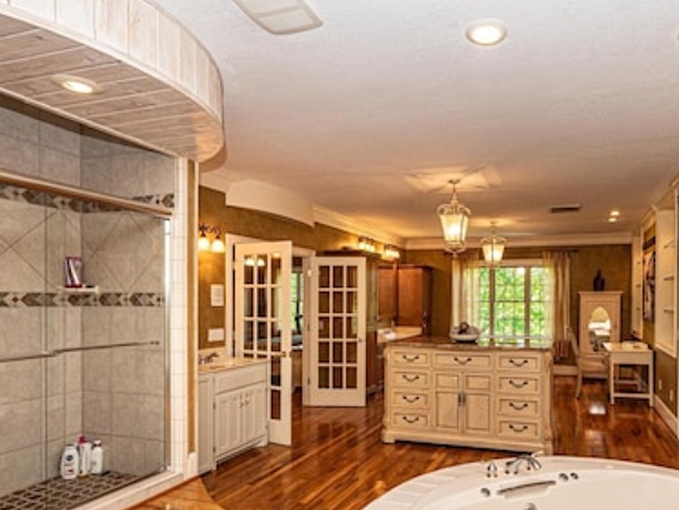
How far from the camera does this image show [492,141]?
11.9 feet

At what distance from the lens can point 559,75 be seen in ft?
8.28

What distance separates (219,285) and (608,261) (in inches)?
257

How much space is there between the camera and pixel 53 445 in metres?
3.58

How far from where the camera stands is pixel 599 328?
7599mm

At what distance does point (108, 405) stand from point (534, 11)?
3.56m

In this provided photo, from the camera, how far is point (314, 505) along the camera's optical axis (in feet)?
10.2

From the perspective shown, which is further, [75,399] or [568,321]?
[568,321]

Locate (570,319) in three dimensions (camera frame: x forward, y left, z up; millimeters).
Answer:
(8039, -4065, -1128)

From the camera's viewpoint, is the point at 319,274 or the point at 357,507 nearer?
the point at 357,507

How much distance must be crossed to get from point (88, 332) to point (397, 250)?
613 centimetres

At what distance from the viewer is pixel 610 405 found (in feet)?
18.2

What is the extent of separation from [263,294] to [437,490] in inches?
123

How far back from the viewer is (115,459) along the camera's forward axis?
11.8 ft

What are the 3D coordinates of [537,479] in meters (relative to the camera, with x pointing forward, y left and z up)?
(2.13, -0.94, -1.07)

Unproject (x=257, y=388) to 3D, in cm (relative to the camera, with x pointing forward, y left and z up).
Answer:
(452, 69, -121)

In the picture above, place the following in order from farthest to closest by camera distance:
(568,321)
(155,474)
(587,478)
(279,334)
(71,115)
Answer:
1. (568,321)
2. (279,334)
3. (155,474)
4. (71,115)
5. (587,478)

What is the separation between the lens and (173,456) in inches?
135

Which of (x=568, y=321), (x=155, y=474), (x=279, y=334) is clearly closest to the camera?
(x=155, y=474)

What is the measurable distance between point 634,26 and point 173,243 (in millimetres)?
2969

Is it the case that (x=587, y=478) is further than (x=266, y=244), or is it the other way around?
(x=266, y=244)

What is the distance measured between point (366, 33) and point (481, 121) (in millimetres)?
1228

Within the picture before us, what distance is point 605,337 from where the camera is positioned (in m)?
7.54
